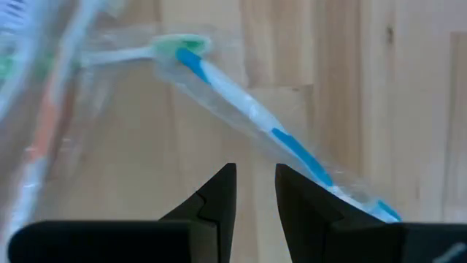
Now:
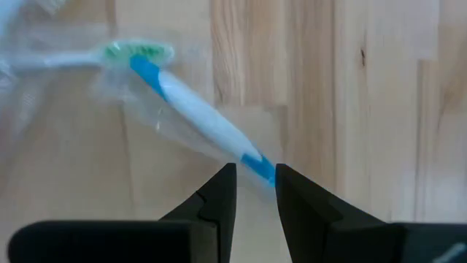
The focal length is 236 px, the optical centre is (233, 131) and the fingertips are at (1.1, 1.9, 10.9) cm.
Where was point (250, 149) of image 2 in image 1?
[279, 125]
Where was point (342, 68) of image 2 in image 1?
[368, 46]
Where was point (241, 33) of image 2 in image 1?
[269, 22]
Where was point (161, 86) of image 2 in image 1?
[203, 73]
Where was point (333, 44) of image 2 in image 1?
[358, 24]
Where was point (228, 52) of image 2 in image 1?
[258, 40]
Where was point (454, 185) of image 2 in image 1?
out of view
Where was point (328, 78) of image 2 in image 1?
[354, 57]
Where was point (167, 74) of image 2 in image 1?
[206, 63]
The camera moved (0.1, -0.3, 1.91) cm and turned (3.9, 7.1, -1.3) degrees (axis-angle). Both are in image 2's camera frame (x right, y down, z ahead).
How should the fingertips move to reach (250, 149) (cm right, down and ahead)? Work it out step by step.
In image 1: (279, 125)
Lens distortion: small
With the camera's turn undone = (279, 125) rotated by (-3.9, -7.1, 1.3) degrees = (249, 142)
Disparity in y = 142 - 149 = -7 px, too small to triangulate
Estimated depth ~ 11.8 cm
Right of the camera = (x - centre x) * depth / focal length = (250 - 233) * 11.8 / 236 = 0.9 cm
Down from the camera = (y - centre y) * depth / focal length = (149 - 131) * 11.8 / 236 = 0.9 cm
Offset = (right, down, depth) - fingertips = (0.9, 0.9, 11.8) - (1.1, 1.9, 10.9) = (-0.2, -1.0, 0.9) cm
If I closed now, would that point be between the fingertips? maybe
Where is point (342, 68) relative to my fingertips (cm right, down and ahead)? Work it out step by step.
In image 1: (368, 46)
Lens distortion: small, but the shift is too small to rely on once the turn is undone
Estimated depth ~ 14.9 cm
Right of the camera = (x - centre x) * depth / focal length = (342 - 233) * 14.9 / 236 = 6.9 cm
Down from the camera = (y - centre y) * depth / focal length = (68 - 131) * 14.9 / 236 = -4.0 cm
Offset = (right, down, depth) - fingertips = (6.9, -4.0, 14.9) - (1.1, 1.9, 10.9) = (5.8, -5.9, 4.0) cm
If I closed now, would that point be between the fingertips? no
